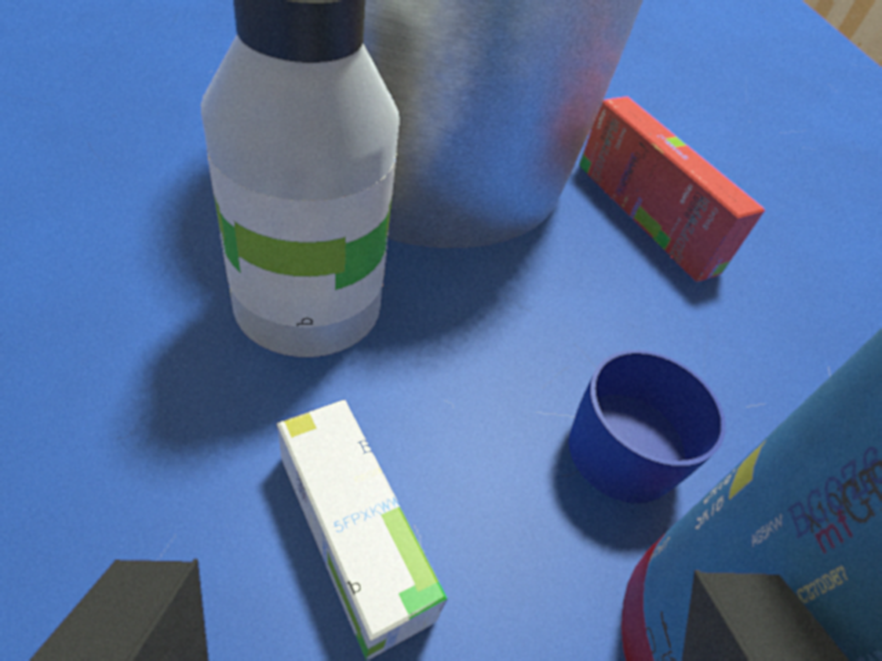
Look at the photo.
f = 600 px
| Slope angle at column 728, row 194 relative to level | 1° |
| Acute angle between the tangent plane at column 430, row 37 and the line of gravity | 1° |
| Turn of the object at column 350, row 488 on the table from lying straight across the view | 61° |
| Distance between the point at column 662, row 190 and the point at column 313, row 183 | 0.167 m |
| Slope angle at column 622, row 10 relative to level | 89° |
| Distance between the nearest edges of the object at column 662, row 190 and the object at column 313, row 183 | 0.128 m |
